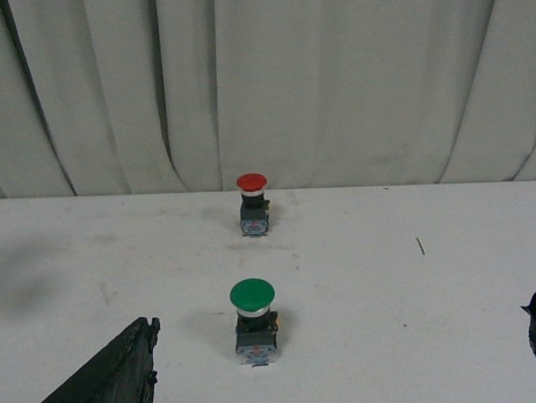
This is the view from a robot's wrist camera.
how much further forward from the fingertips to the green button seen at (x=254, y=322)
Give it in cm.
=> 22.0cm.
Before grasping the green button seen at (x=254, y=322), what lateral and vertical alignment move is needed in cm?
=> 3.7cm left, 20.6cm down.
